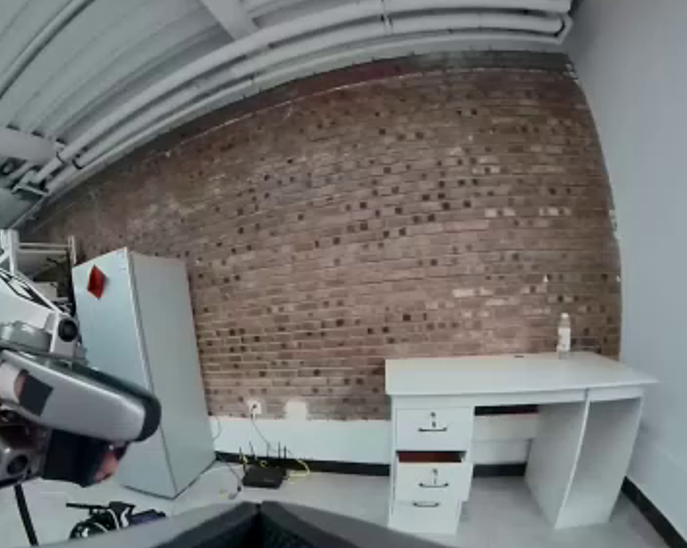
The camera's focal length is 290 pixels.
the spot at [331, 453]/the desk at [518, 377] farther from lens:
spot at [331, 453]
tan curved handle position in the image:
not in the image
